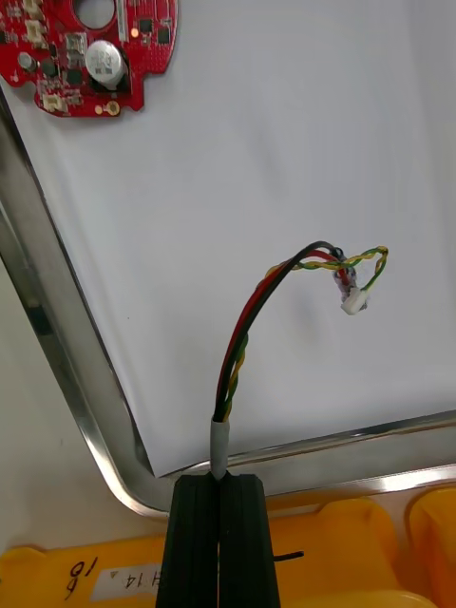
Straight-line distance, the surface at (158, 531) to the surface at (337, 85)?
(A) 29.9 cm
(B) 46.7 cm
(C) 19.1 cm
A
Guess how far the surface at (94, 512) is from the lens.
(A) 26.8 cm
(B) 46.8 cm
A
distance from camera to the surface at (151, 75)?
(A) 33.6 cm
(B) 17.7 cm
B
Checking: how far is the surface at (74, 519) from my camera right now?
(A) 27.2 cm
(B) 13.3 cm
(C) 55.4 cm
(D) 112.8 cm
A
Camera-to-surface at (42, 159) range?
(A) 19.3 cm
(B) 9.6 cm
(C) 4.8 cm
A
